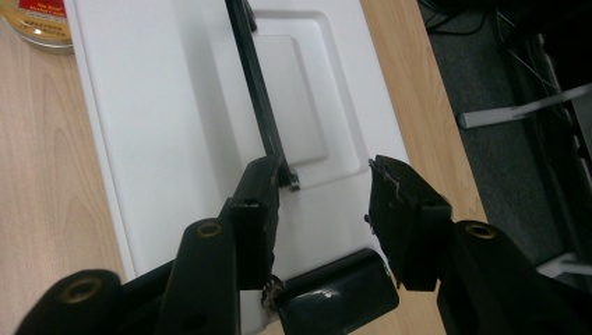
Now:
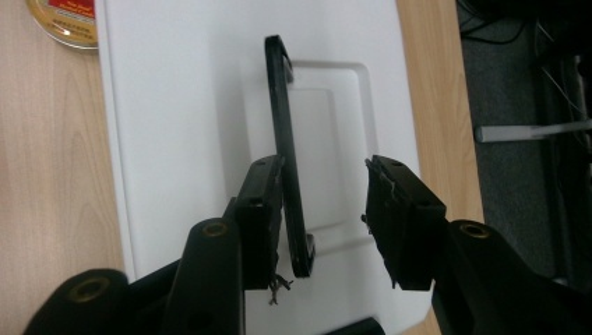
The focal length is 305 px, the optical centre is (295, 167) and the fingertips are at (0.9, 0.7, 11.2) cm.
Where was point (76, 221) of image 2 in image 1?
[64, 215]
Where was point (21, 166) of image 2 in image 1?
[4, 167]
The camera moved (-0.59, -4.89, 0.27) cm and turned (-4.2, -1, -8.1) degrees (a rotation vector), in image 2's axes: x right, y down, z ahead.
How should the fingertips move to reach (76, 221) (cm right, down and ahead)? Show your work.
Match in image 1: (64, 215)
Lens distortion: small
Corrected for the turn = (64, 215) rotated by (4.2, 1, 8.1) degrees = (71, 160)
Parallax in y = 160 - 221 = -61 px
Pixels from centre = 160 - 167 = -7 px
Depth = (focal length * move down - pixels from centre * move ahead) / parallax = (305 * (-4.89) - (-7) * 0.27) / (-61) = (-1491.45 - (-1.89)) / (-61) = -1489.56 / (-61) = 24.4 cm
Right of the camera ≈ -17.8 cm
Down from the camera ≈ 4.4 cm
Offset = (right, down, depth) - fingertips = (-17.8, 4.4, 24.4) - (0.9, 0.7, 11.2) = (-18.7, 3.7, 13.2) cm
Between the fingers? no
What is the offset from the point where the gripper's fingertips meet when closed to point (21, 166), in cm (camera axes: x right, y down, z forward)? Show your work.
Match in image 1: (4, 167)
Lens distortion: small
Corrected for the turn = (4, 167) rotated by (4.2, 1, 8.1) degrees = (16, 105)
Parallax in y = 105 - 166 = -61 px
Pixels from centre = 105 - 167 = -62 px
Depth = (focal length * move down - pixels from centre * move ahead) / parallax = (305 * (-4.89) - (-62) * 0.27) / (-61) = (-1491.45 - (-16.74)) / (-61) = -1474.71 / (-61) = 24.2 cm
Right of the camera ≈ -22.0 cm
Down from the camera ≈ 0.0 cm
Offset = (right, down, depth) - fingertips = (-22.0, 0.0, 24.2) - (0.9, 0.7, 11.2) = (-22.9, -0.7, 13.0) cm
Between the fingers? no
